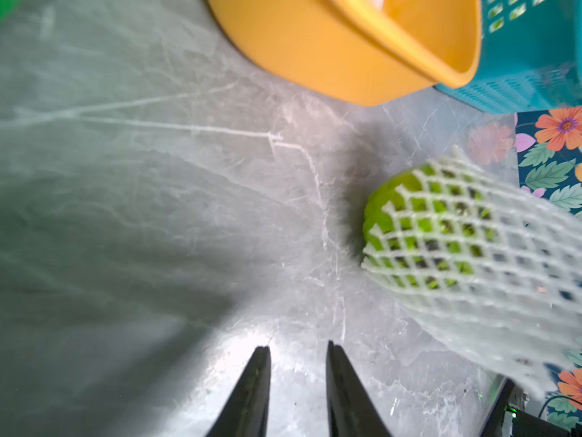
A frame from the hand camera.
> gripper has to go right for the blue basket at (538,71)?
yes
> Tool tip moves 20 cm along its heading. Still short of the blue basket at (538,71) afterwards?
no
